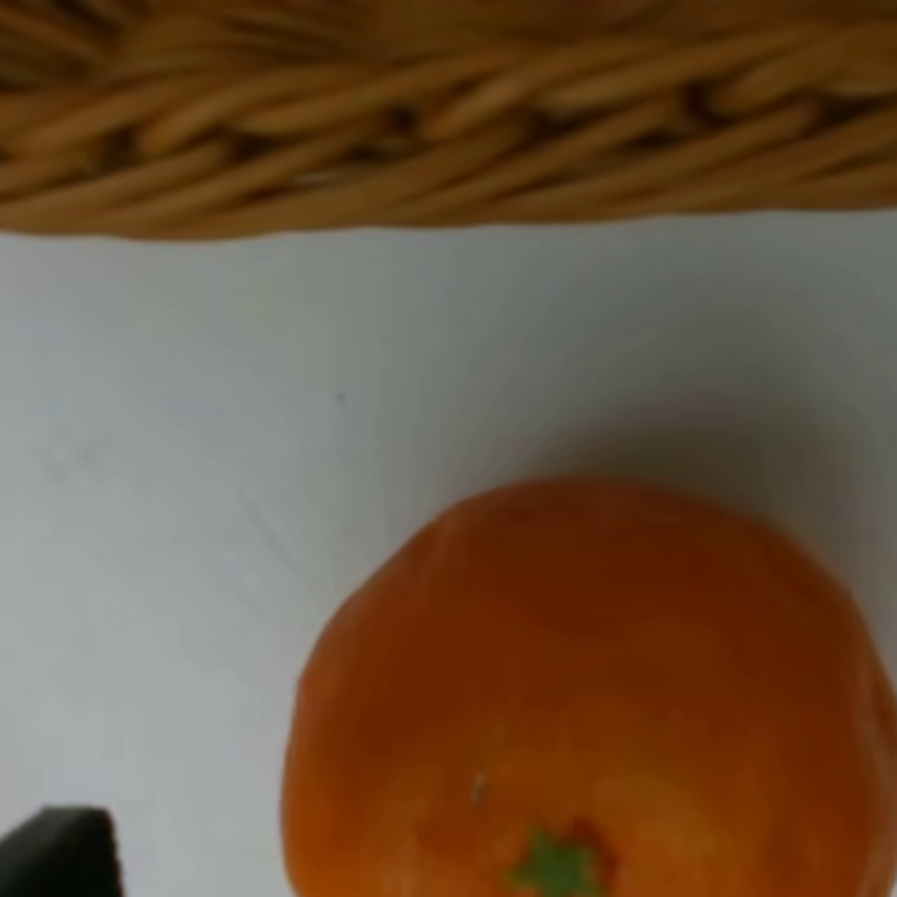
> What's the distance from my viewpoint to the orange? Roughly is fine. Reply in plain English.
The image puts the orange at a depth of 0.14 meters.
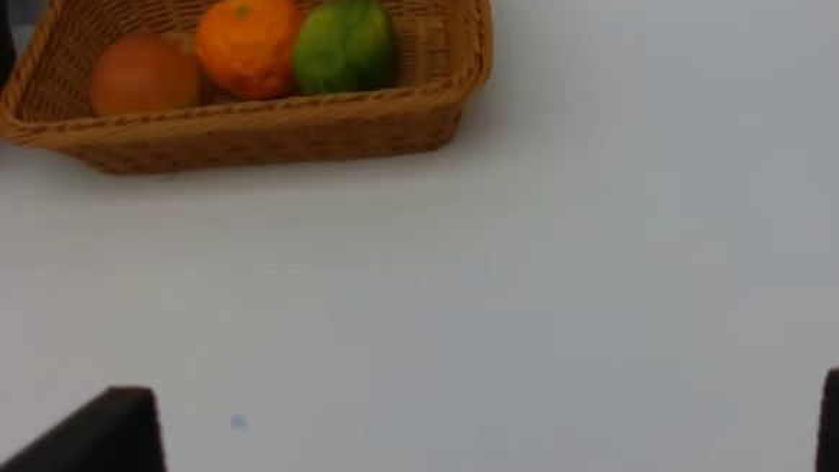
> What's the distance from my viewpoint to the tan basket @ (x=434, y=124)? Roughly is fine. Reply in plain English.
The image puts the tan basket at a depth of 0.51 meters.
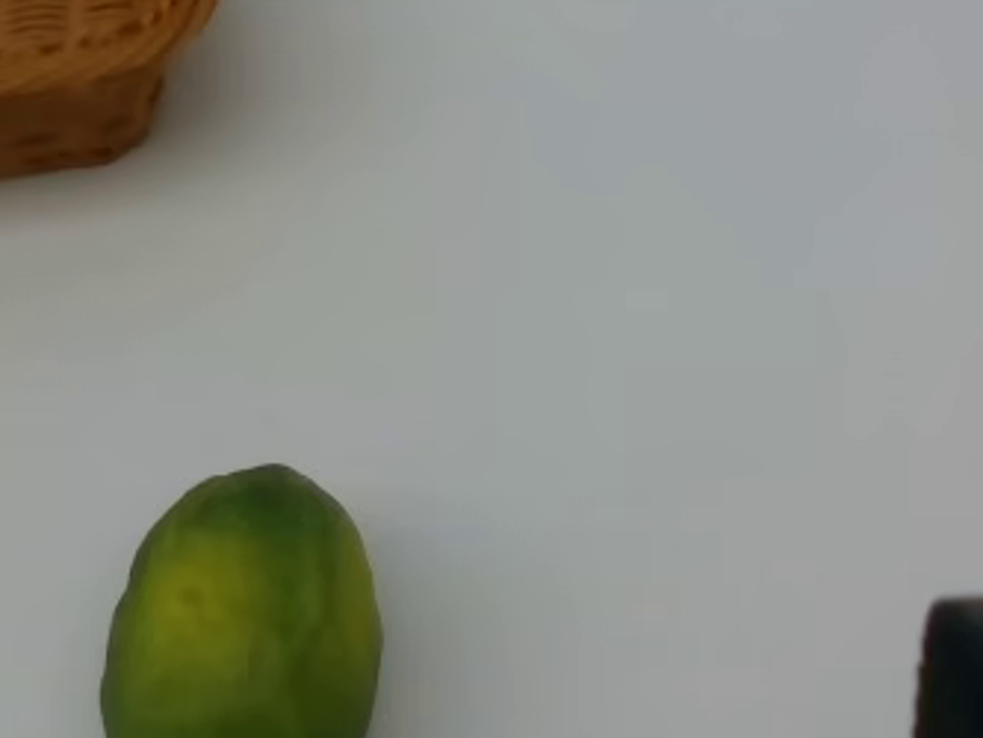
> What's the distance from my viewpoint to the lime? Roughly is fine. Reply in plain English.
The image puts the lime at a depth of 0.36 meters.
